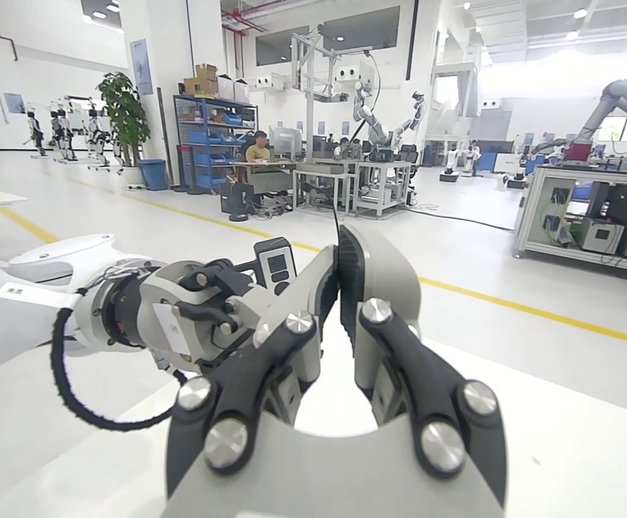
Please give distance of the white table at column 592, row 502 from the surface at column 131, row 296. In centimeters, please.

54.4

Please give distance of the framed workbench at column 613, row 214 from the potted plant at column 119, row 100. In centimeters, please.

654.6

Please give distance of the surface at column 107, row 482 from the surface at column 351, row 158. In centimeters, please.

410.7

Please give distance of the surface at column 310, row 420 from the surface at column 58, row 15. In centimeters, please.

908.9

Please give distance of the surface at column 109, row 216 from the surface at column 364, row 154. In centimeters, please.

340.2

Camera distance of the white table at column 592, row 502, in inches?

12.9

